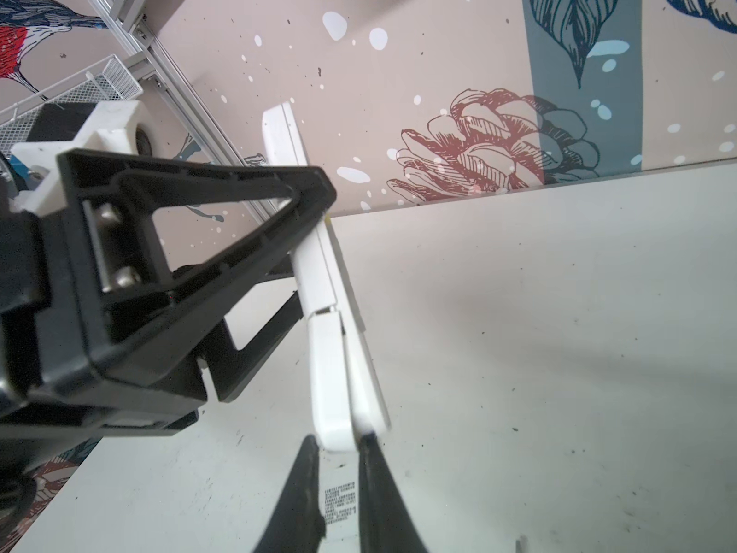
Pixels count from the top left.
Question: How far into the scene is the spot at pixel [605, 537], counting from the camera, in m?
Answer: Looks like 0.179 m.

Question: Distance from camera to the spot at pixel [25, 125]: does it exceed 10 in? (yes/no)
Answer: Yes

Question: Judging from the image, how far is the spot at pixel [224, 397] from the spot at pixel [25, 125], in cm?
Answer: Best guess: 53.7 cm.

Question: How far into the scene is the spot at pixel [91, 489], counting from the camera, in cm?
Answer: It's roughly 37.4 cm from the lens.

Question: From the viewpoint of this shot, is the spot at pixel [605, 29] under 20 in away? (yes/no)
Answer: Yes

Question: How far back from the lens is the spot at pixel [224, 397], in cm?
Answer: Estimated at 13.4 cm.

